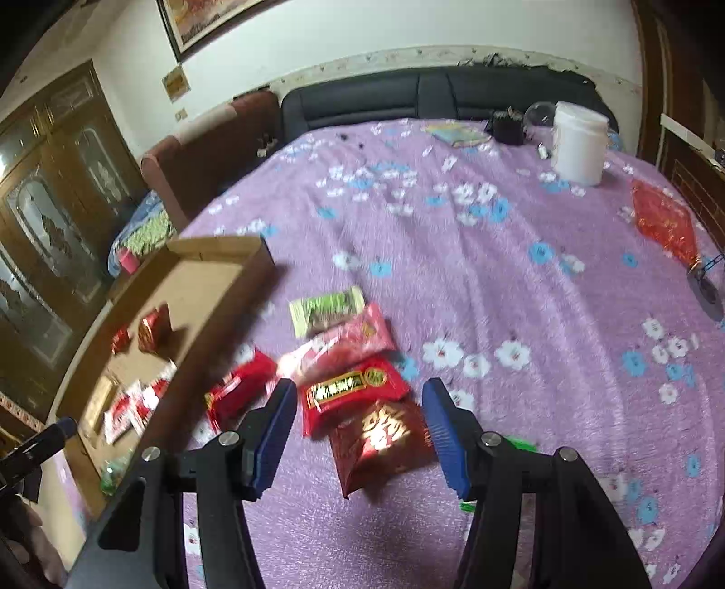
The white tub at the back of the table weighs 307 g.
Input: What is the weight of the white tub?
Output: The white tub weighs 307 g.
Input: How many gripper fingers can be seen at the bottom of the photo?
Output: There are two gripper fingers.
Input: How far is the black sofa near x=408, y=94 from the point near x=349, y=390? Tell me briefly.
Output: They're about 143.6 centimetres apart.
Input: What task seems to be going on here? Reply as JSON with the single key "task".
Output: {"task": "moving wrapped snacks between the cloth and the cardboard box"}
Input: Please tell me the depth of the black sofa near x=408, y=94 as seen from the camera. Tell me briefly.
Output: Roughly 103.6 centimetres.
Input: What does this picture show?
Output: A black two-fingered gripper with blue pads is over a surface covered in purple floral cloth, with wrapped snacks lying on the cloth and in a shallow cardboard box.
